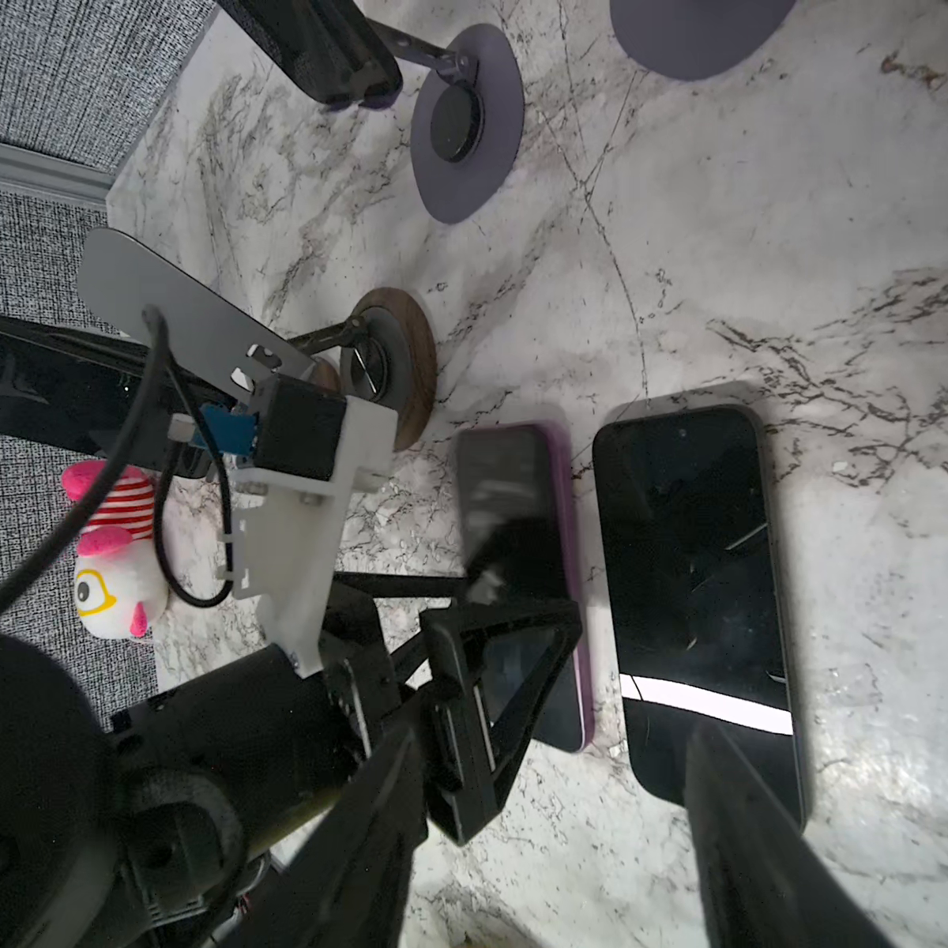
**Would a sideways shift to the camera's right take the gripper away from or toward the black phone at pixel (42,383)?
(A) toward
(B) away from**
(B) away from

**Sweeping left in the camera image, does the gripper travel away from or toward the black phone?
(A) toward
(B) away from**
(A) toward

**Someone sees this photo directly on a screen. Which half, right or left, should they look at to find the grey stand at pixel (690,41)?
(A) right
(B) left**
(A) right

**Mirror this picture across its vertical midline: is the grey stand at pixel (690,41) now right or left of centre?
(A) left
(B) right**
(A) left

